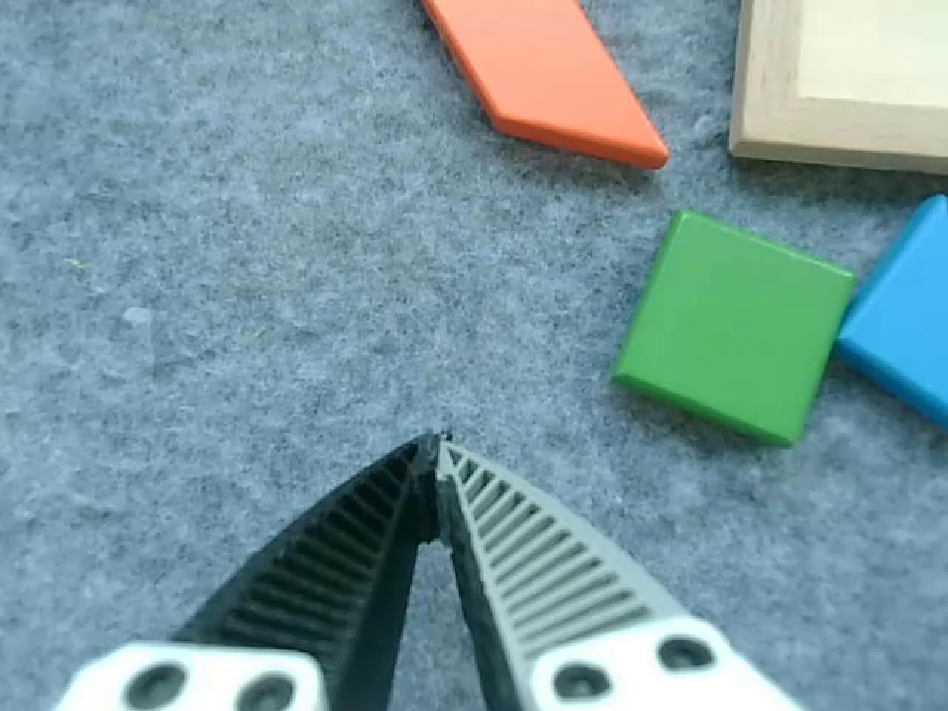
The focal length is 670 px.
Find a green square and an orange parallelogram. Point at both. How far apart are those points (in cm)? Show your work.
Green square: pixel (733, 326), depth ≈ 12.4 cm
Orange parallelogram: pixel (539, 67), depth ≈ 13.1 cm
Offset across the image ≈ 6.2 cm
Depth offset = 13.1 - 12.4 = 0.7 cm
Distance = √(offset across the image² + depth offset²) = √(6.2² + 0.7²) = 6.2 cm
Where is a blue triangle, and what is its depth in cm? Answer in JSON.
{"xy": [904, 334], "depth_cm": 12.3}
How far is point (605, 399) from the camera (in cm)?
13.4
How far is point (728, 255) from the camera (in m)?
0.13
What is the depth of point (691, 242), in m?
0.13
